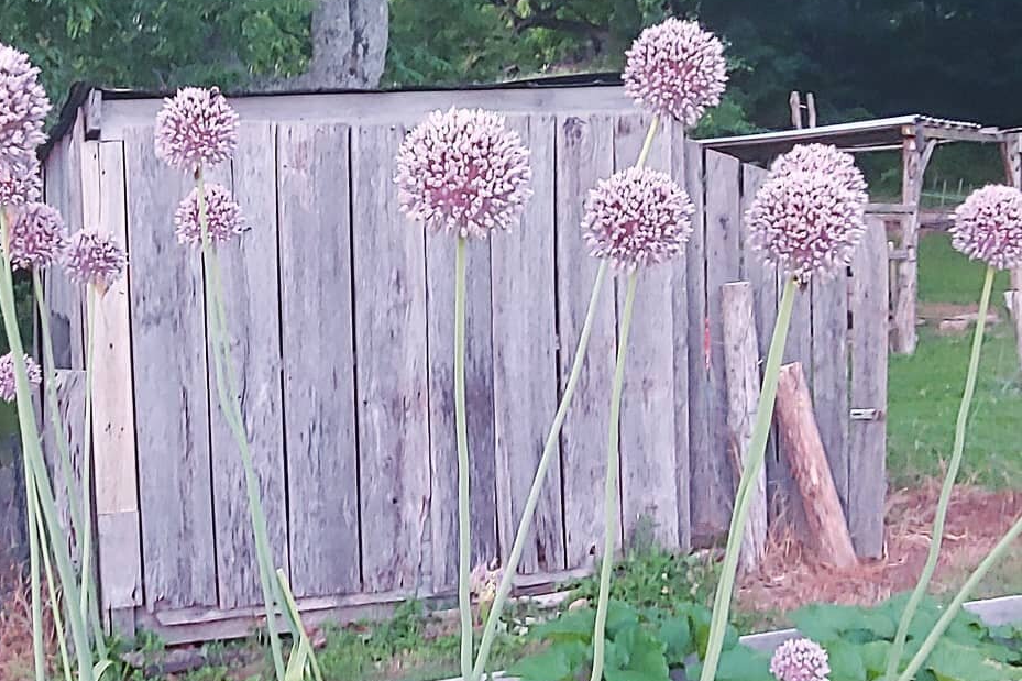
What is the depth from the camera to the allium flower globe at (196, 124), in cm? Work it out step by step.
Edge pixels: (194, 86), (194, 173)
True span parallel to the image plane ≈ 12.3 cm
Span in the image = 173 - 86 = 87 px
Focal length ≈ 1150 px
Distance = focal length × true span / span in the image = 1150 × 12.3 / 87 = 162.6 cm
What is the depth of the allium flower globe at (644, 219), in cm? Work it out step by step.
Edge pixels: (582, 219), (692, 219)
True span parallel to the image plane ≈ 12.4 cm
Span in the image = 692 - 582 = 110 px
Distance = focal length × true span / span in the image = 1150 × 12.4 / 110 = 129.6 cm
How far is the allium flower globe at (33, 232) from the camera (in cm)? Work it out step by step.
Edge pixels: (35, 201), (35, 269)
True span parallel to the image plane ≈ 8.2 cm
Span in the image = 269 - 201 = 68 px
Distance = focal length × true span / span in the image = 1150 × 8.2 / 68 = 138.7 cm
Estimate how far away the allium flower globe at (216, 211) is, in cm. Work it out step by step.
Edge pixels: (174, 226), (248, 226)
True span parallel to the image plane ≈ 11.9 cm
Span in the image = 248 - 174 = 74 px
Distance = focal length × true span / span in the image = 1150 × 11.9 / 74 = 184.9 cm
